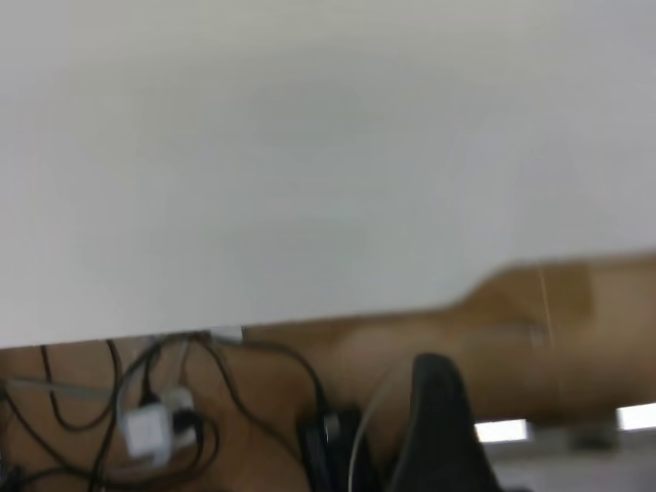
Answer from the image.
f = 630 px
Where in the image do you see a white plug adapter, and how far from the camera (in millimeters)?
[152, 427], 1157mm
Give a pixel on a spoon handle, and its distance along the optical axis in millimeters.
No spoon handle in view, so I can't say.
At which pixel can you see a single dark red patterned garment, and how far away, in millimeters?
I'd need a view that shows the single dark red patterned garment, and this one doesn't.
